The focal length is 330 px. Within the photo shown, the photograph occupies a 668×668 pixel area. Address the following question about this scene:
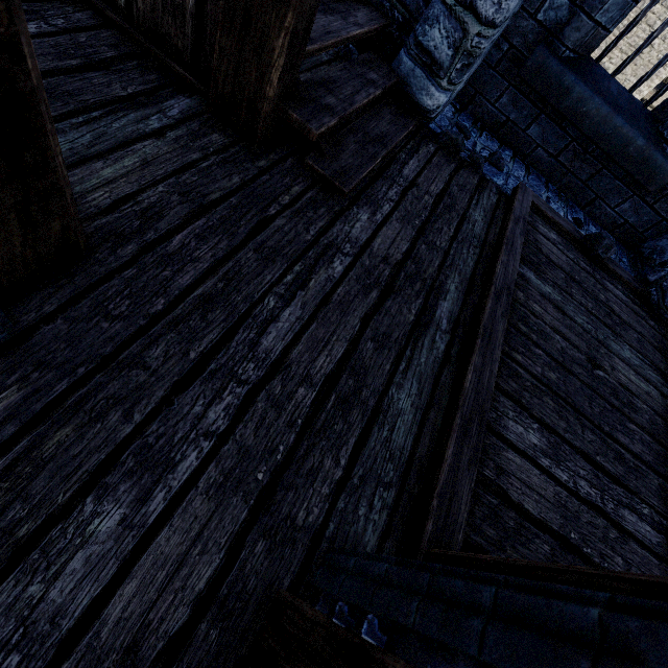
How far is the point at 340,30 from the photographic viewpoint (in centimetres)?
228

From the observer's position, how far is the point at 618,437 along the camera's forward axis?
217 centimetres

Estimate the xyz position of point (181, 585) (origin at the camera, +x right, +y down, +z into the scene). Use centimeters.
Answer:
(-47, 77, 102)

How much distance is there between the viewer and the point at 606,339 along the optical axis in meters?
2.69

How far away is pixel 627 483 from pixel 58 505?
280 cm

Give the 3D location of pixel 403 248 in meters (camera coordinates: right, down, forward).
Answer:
(0.46, -0.57, 2.23)

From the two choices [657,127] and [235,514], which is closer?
[235,514]

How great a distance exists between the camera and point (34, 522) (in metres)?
0.95

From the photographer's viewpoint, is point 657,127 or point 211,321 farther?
point 657,127

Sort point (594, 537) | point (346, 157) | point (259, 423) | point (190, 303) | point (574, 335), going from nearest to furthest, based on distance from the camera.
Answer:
point (259, 423) < point (190, 303) < point (594, 537) < point (346, 157) < point (574, 335)

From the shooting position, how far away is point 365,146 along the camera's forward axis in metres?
2.46

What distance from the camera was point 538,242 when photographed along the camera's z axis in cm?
295

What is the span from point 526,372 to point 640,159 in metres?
2.98

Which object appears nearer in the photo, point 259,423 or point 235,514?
point 235,514

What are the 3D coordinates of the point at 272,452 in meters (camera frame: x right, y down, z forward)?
(-0.24, 0.46, 1.31)

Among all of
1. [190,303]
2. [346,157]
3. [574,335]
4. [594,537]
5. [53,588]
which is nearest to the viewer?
[53,588]

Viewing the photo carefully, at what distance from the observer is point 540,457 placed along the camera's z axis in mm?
1786

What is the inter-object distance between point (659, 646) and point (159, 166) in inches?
85.5

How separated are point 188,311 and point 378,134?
2.14 m

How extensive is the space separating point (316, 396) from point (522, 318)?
1.65m

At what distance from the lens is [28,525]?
0.94 meters

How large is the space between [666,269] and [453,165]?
247 centimetres

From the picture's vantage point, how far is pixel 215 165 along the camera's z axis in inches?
73.0
